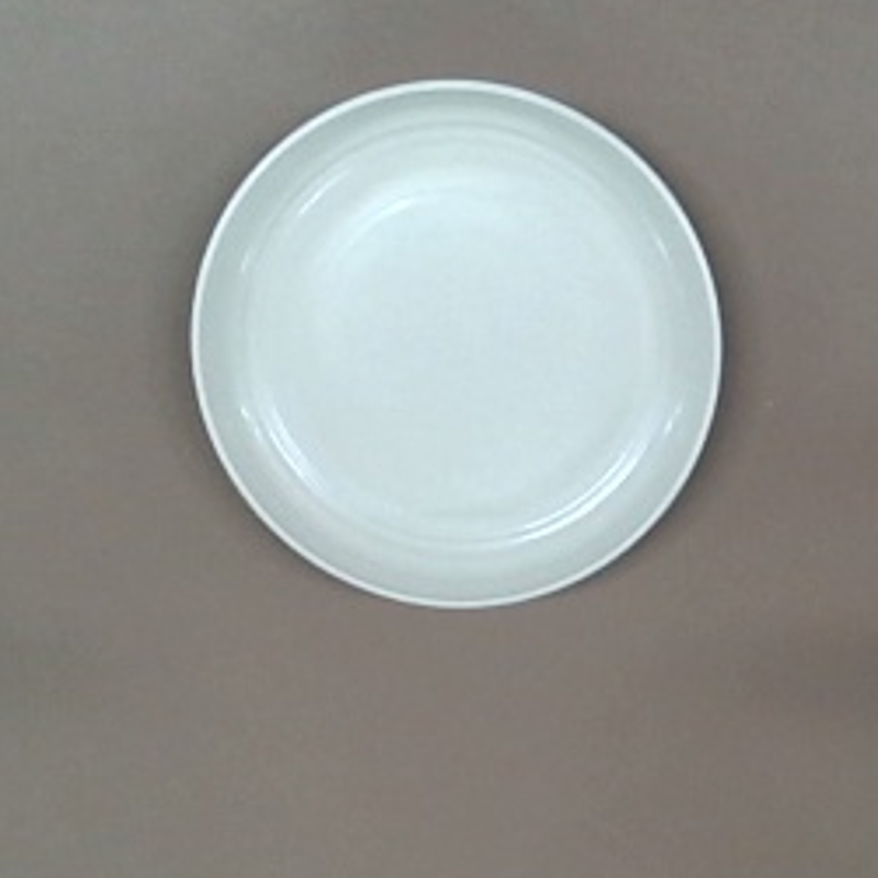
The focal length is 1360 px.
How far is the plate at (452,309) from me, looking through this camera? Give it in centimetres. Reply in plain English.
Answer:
The range from the camera to the plate at (452,309) is 52.5 cm.
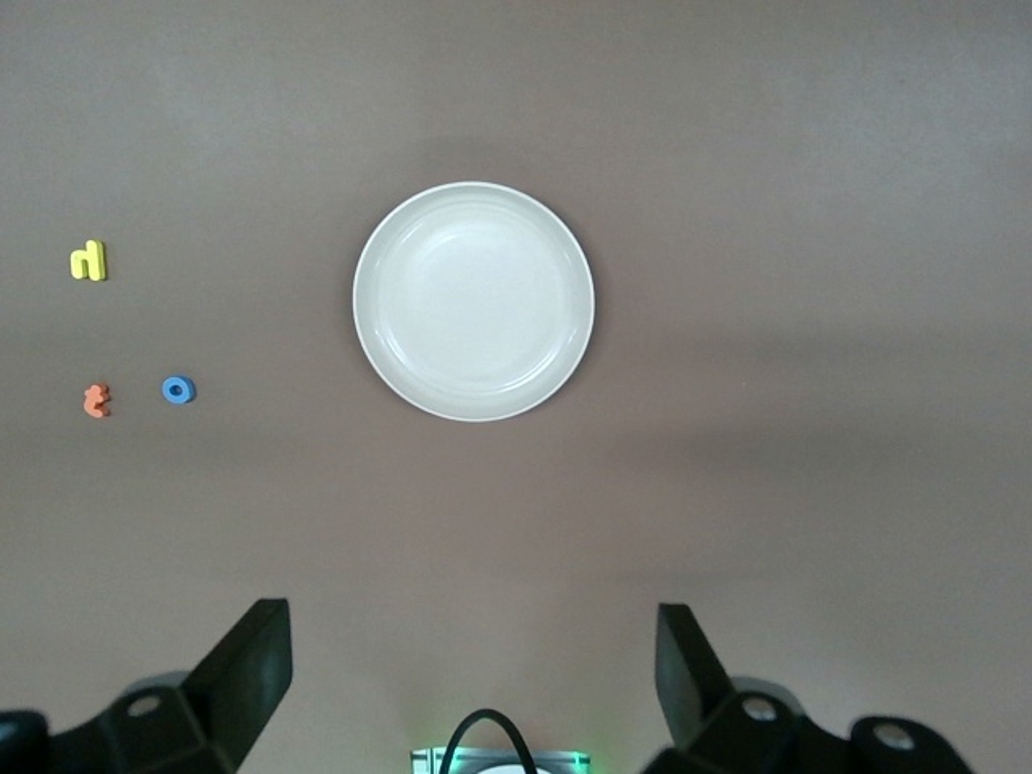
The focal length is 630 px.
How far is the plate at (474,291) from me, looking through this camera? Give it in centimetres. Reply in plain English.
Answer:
The range from the camera to the plate at (474,291) is 53.2 cm.
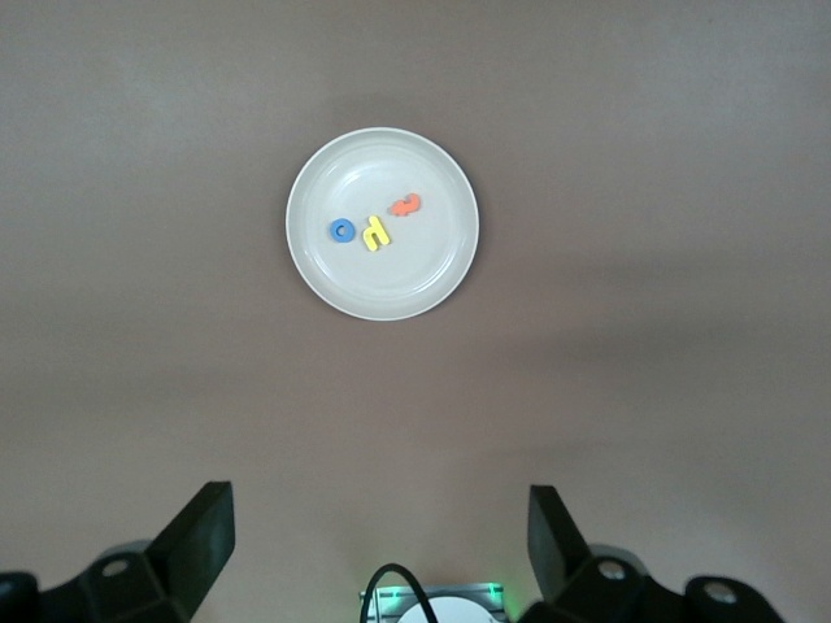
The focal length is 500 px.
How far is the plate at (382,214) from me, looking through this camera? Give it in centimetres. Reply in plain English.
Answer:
The range from the camera to the plate at (382,214) is 53.6 cm.
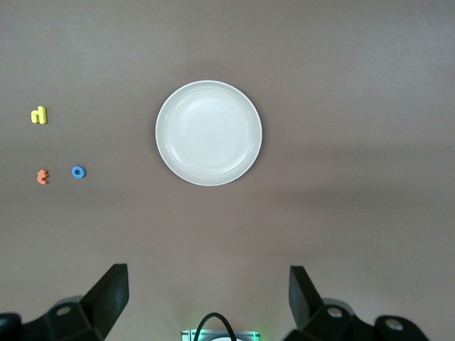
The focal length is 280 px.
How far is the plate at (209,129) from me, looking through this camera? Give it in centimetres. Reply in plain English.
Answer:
The range from the camera to the plate at (209,129) is 53.3 cm.
